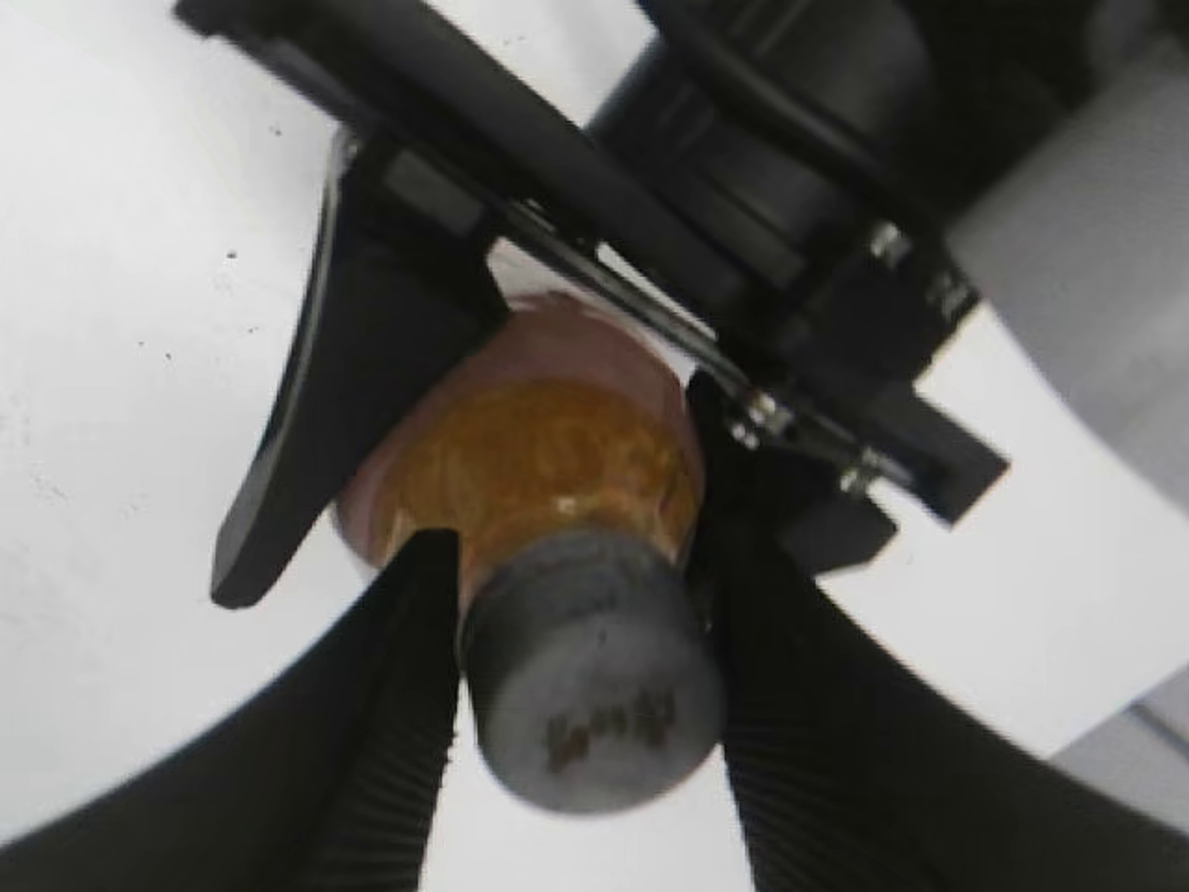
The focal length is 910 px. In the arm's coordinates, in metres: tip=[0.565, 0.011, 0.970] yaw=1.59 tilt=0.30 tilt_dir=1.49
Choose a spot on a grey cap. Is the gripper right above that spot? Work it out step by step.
Grey cap: at (591, 697)
Where the gripper would land: (590, 603)
Gap right in the picture ≈ -0.007 m
Gap up in the picture ≈ 0.006 m (measured in the arm's xy plane; from this camera angle, the point appears below the landing spot)
Picture right, in the arm's axes = (cos(yaw), sin(yaw)) = (cos(1.59), sin(1.59)) = (-0.019, 1.000)
Picture up, in the arm's axes = (-sin(yaw), cos(yaw)) = (-1.000, -0.019)
Move = gap right × picture right + gap up × picture up = -0.007 × (-0.019, 1.000) + 0.006 × (-1.000, -0.019) = (-0.006, -0.007) m
New position = tip + move = (0.565, 0.011) + (-0.006, -0.007) = (0.559, 0.004) m
Length of the move = √((-0.006)² + (-0.007)²) = 0.009 m
Lined up (within 0.02 m)? 0.009 < 0.02, so yes
